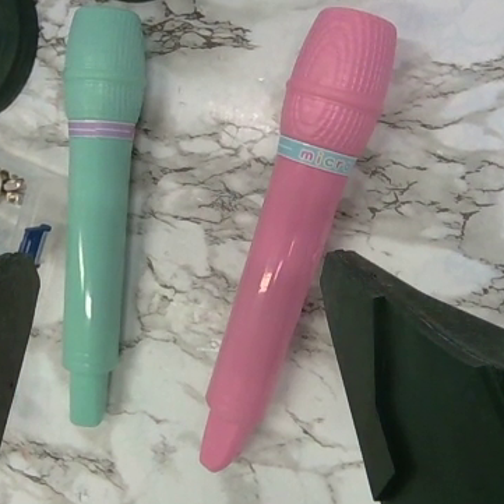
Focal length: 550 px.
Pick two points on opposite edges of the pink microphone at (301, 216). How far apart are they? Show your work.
Physical span ~ 22.1 cm
Edge pixels: (236, 456), (358, 11)
Apparent span = sqrt((358 - 236)**2 + (456 - 11)**2) = 461 px
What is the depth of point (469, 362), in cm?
7.3
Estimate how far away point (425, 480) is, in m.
0.083
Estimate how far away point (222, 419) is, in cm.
27.1
